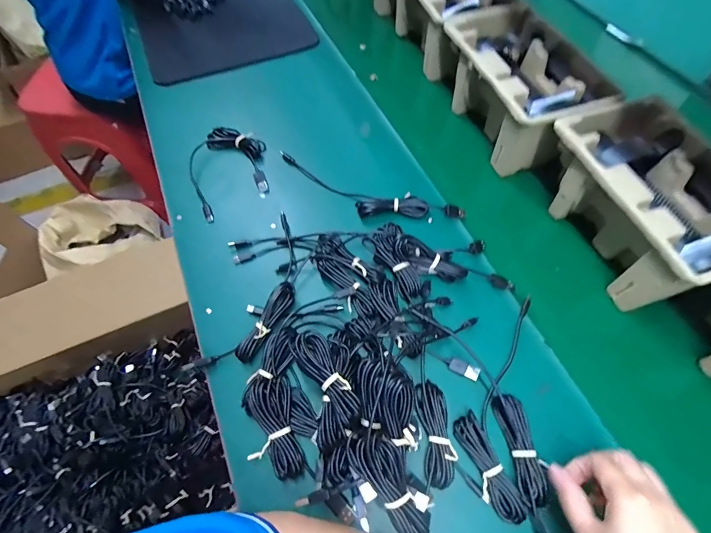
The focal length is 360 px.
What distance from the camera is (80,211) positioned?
1.104 meters

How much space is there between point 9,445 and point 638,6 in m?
1.387

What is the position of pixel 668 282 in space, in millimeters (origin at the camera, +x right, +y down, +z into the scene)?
(307, 16, 357)

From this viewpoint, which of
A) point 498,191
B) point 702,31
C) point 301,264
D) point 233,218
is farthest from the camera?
point 702,31

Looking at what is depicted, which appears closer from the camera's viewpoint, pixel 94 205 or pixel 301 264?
pixel 301 264

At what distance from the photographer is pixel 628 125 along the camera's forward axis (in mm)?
453

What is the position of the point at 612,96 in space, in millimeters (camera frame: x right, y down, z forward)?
(314, -208, 444)

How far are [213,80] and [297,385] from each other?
578 millimetres

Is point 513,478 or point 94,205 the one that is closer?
point 513,478

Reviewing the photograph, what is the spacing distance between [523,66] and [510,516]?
21.54 inches

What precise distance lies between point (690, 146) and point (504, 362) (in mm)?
322

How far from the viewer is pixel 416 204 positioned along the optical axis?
466mm

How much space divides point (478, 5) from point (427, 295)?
457 millimetres

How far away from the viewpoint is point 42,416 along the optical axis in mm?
628

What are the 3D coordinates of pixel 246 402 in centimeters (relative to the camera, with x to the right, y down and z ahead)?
(-10.4, 13.0, 34.8)

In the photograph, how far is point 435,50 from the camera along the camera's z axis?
579mm

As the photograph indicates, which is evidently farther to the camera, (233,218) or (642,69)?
(642,69)

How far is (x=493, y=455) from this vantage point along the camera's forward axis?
335 millimetres

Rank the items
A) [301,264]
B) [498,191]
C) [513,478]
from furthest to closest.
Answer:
1. [498,191]
2. [301,264]
3. [513,478]

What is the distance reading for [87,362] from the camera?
720mm

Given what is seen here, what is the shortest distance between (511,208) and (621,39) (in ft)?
1.478

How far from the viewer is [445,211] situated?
0.469 meters

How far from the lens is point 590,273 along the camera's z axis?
0.464m
